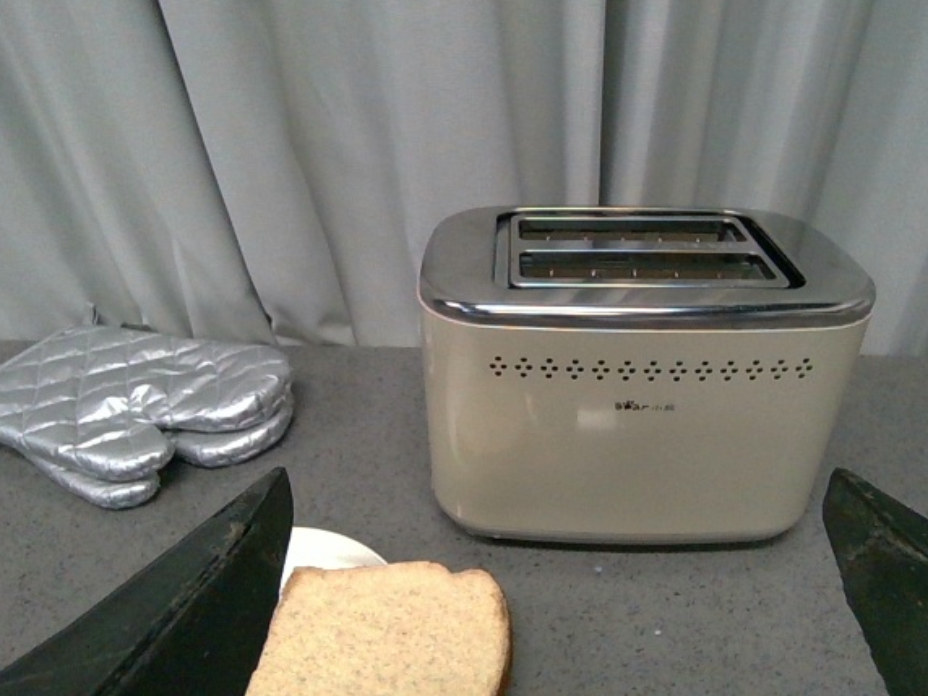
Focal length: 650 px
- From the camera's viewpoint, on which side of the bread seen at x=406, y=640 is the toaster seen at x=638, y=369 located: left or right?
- Right.
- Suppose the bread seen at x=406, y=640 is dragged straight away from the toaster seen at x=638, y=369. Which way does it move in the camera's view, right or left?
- Left.
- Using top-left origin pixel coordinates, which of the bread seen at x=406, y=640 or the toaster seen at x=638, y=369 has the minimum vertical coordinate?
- The toaster.
